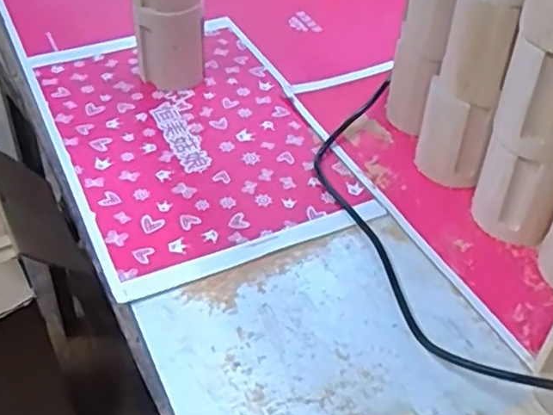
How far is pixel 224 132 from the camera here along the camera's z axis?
710mm

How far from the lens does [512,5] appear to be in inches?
20.63

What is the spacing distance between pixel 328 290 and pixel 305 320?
37 millimetres

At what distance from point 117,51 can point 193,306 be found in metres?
0.431

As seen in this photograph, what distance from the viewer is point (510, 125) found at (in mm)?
552

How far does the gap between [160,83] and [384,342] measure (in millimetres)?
436

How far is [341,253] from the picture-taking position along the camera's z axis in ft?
1.946

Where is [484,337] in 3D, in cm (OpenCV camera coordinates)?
(16.7, 10.4, 53.8)

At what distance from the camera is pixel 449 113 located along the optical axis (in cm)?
61.8

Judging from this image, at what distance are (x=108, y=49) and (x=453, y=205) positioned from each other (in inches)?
19.04

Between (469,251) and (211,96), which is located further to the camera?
(211,96)

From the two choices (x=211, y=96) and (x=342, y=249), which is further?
(x=211, y=96)

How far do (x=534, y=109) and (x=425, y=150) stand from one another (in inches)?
6.29

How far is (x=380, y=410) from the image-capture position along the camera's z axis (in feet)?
1.590

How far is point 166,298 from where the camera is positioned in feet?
1.800

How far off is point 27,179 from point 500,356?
67.4 centimetres

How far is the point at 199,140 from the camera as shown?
700 mm

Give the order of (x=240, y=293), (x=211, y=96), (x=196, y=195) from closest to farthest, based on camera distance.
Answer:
(x=240, y=293)
(x=196, y=195)
(x=211, y=96)

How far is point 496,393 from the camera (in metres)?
0.499

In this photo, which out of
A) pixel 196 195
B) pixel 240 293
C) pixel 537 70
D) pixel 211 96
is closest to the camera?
pixel 537 70

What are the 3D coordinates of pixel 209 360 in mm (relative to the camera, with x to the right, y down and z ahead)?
(-52, 116, 506)

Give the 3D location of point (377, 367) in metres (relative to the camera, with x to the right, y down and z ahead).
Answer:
(0.077, 0.122, 0.511)

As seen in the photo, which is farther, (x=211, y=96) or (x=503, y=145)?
(x=211, y=96)
